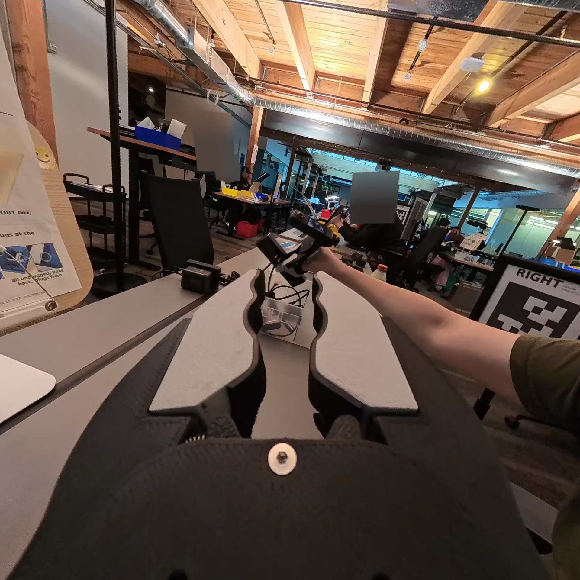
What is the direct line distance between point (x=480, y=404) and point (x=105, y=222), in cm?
roughly 272.1 cm
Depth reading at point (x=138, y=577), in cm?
roughly 3.7 cm
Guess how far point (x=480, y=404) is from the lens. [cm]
roughly 76.9 cm
